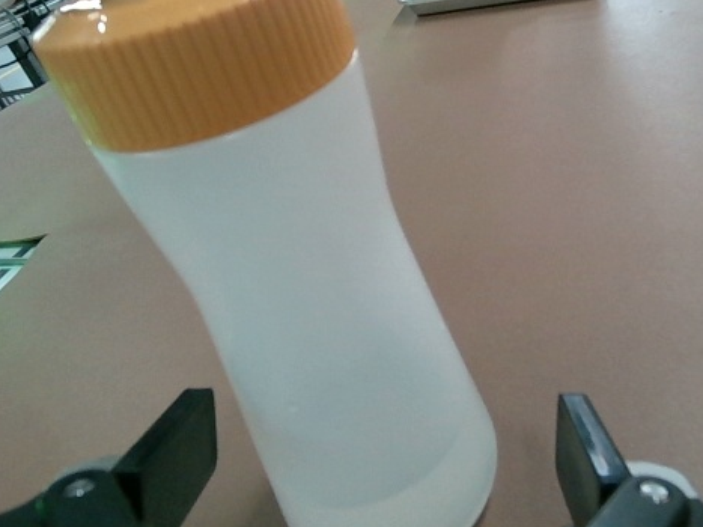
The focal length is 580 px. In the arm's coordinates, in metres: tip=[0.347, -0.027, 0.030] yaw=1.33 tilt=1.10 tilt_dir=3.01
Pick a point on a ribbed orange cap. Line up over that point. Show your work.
Ribbed orange cap: pixel (182, 53)
Going straight down, the gripper lands at: (391, 404)
Offset right in the image ≈ 0.000 m
Offset up in the image ≈ -0.023 m (measured parallel to the ground, though from here the point appears above the landing spot)
Image right, in the arm's axes = (cos(yaw), sin(yaw)) = (cos(1.33), sin(1.33)) = (0.238, 0.971)
Image up, in the arm's axes = (-sin(yaw), cos(yaw)) = (-0.971, 0.238)
Move = offset right * image right + offset up * image up = 0.000 * (0.238, 0.971) + (-0.023) * (-0.971, 0.238) = (0.022, -0.005) m
Target = tip + move = (0.347, -0.027) + (0.022, -0.005) = (0.369, -0.032) m
Distance to move = sqrt(0.022^2 + (-0.005)^2) = 0.023 m
Lined up already (within 0.02 m)? 0.023 >= 0.02, so no
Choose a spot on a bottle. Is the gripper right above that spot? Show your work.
Bottle: pixel (206, 73)
Going straight down, the gripper lands at: (391, 404)
Offset right in the image ≈ 0.002 m
Offset up in the image ≈ -0.022 m (measured parallel to the ground, though from here the point appears above the landing spot)
Image right, in the arm's axes = (cos(yaw), sin(yaw)) = (cos(1.33), sin(1.33)) = (0.238, 0.971)
Image up, in the arm's axes = (-sin(yaw), cos(yaw)) = (-0.971, 0.238)
Move = offset right * image right + offset up * image up = 0.002 * (0.238, 0.971) + (-0.022) * (-0.971, 0.238) = (0.022, -0.003) m
Target = tip + move = (0.347, -0.027) + (0.022, -0.003) = (0.369, -0.030) m
Distance to move = sqrt(0.022^2 + (-0.003)^2) = 0.022 m
Lined up (within 0.02 m)? 0.022 >= 0.02, so no
